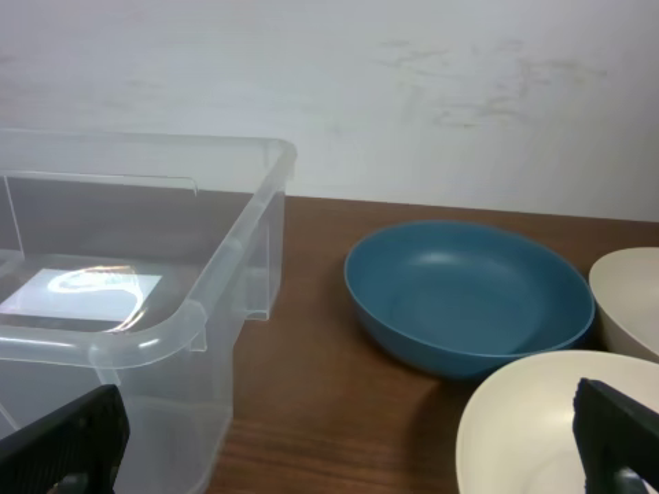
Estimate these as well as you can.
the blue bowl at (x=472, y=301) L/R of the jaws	Right.
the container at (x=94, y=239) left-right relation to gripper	Left.
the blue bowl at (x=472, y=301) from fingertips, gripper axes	12.3 cm right, 14.9 cm down and 28.6 cm forward.
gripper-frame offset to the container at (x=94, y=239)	25.4 cm left, 11.2 cm down and 34.3 cm forward.
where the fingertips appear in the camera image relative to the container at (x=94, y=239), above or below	Below.
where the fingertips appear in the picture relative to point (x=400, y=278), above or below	Below.
